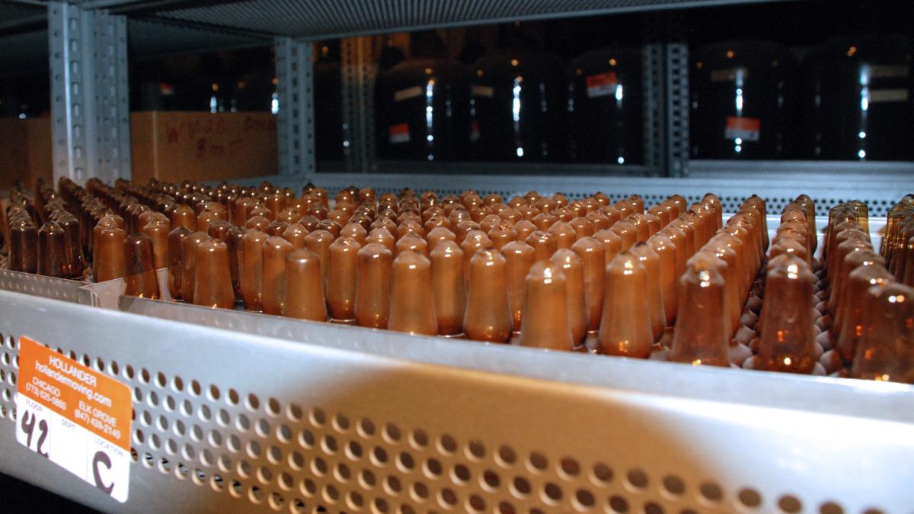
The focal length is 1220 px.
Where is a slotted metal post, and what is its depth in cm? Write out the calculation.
Location: (677, 97)
Edges: (675, 13), (677, 175)
Size in pixels = √((677 − 675)² + (175 − 13)²) = 162 px
Actual size ≈ 38.5 cm
Distance = focal length × actual size ÷ size in pixels = 1220 × 38.5 ÷ 162 = 289.9 cm
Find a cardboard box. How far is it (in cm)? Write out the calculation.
Location: (202, 146)
Edges: (132, 146), (274, 145)
Size in pixels = √((274 − 132)² + (146 − 145)²) = 142 px
Actual size ≈ 33.2 cm
Distance = focal length × actual size ÷ size in pixels = 1220 × 33.2 ÷ 142 = 285.2 cm
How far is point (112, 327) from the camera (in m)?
1.63
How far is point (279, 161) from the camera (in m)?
3.08
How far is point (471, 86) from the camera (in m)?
3.30
